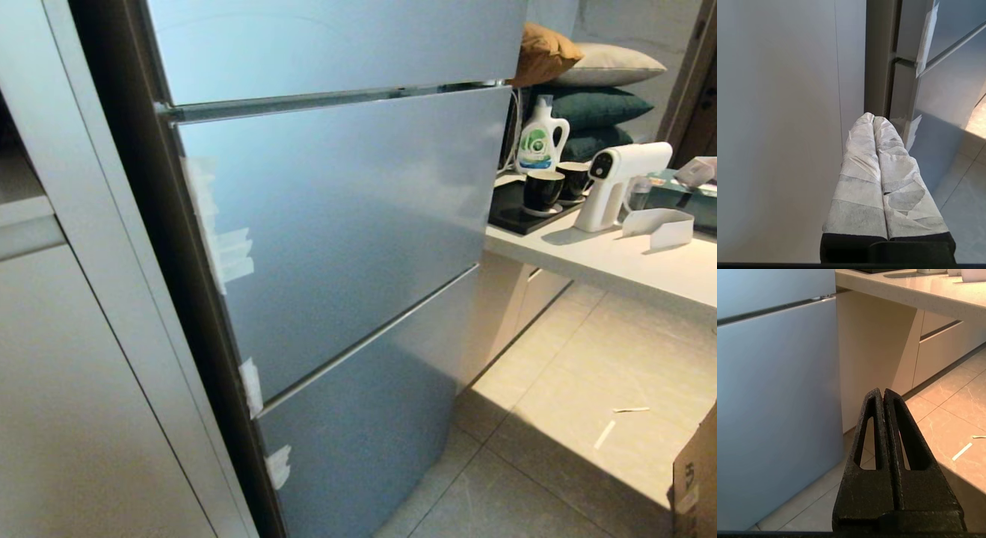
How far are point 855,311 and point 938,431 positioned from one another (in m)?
0.789

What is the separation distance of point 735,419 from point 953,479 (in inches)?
35.98

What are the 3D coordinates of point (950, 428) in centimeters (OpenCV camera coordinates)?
(53.6, 13.8, 129.1)

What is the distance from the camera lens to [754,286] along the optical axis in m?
0.540

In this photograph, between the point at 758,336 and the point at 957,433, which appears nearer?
the point at 758,336

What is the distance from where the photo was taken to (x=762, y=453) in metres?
0.784

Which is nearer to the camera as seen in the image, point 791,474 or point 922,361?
point 791,474

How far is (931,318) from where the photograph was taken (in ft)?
4.007

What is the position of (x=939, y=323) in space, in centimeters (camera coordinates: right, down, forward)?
(48.4, -43.9, 129.9)

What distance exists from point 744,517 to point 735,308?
0.717 meters

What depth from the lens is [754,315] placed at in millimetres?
577

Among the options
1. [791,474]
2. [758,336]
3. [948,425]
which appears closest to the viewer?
[758,336]

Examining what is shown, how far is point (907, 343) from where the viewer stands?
3.851 ft

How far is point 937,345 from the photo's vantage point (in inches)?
54.36

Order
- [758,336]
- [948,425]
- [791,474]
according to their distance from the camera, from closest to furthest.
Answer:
1. [758,336]
2. [791,474]
3. [948,425]

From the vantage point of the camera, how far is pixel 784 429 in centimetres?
79.8

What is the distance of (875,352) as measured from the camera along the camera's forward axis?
1.032 meters

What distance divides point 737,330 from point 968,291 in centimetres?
53.7

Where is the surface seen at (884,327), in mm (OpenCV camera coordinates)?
(136, -317, 999)

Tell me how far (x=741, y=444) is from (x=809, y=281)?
1.608 ft

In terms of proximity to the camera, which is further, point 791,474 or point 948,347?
point 948,347

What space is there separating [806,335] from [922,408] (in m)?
0.949

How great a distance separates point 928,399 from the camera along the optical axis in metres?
1.490
